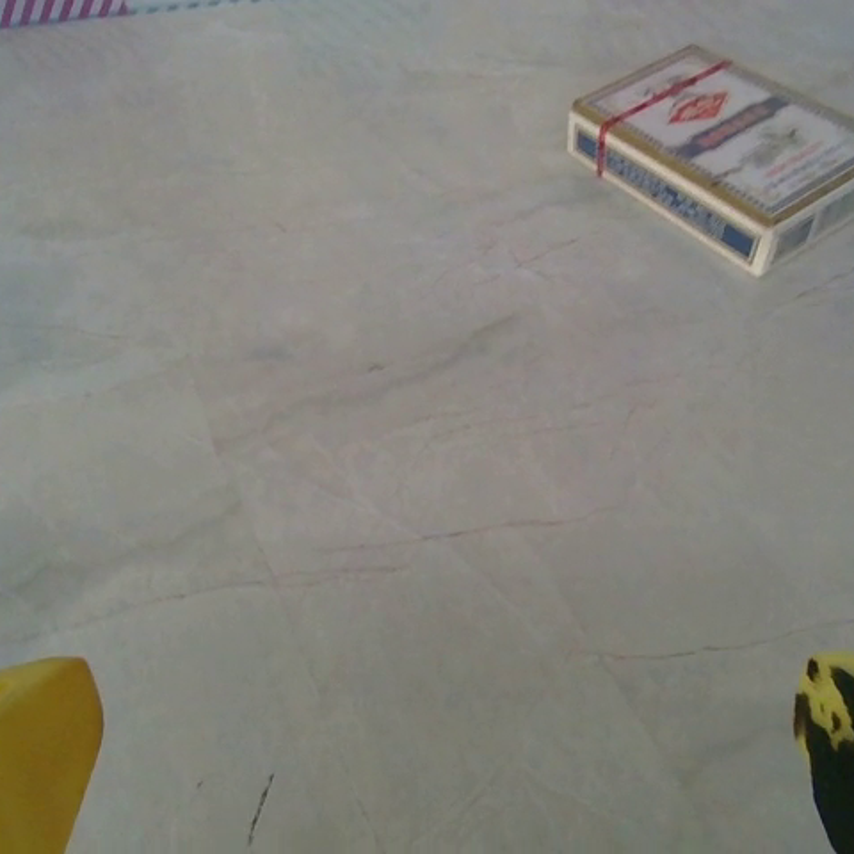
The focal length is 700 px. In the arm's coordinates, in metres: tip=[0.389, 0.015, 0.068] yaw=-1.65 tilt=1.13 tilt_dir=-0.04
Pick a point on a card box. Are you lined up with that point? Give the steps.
Card box: pixel (733, 152)
Where the gripper would land if lowered vertically: (471, 786)
Offset right in the image ≈ 0.090 m
Offset up in the image ≈ 0.175 m
Image right, in the arm's axes = (cos(yaw), sin(yaw)) = (cos(-1.65), sin(-1.65)) = (-0.079, -0.997)
Image up, in the arm's axes = (-sin(yaw), cos(yaw)) = (0.997, -0.079)
Move = offset right × image right + offset up × image up = 0.090 × (-0.079, -0.997) + 0.175 × (0.997, -0.079) = (0.167, -0.104) m
Goal = tip + move = (0.389, 0.015) + (0.167, -0.104) = (0.556, -0.089) m
Distance to move = √(0.167² + (-0.104)²) = 0.197 m
Lined up (within 0.02 m)? 0.197 ≥ 0.02, so no
